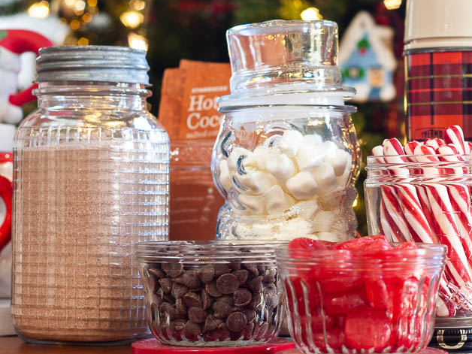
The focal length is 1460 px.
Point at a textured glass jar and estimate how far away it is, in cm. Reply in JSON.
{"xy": [86, 197], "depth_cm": 95.6}
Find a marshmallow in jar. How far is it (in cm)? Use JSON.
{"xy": [286, 137], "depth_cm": 97.2}
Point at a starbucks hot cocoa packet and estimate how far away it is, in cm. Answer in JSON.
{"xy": [192, 146], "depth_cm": 112.4}
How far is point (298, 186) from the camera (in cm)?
95.3
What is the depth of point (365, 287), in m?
0.832
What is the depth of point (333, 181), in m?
0.970
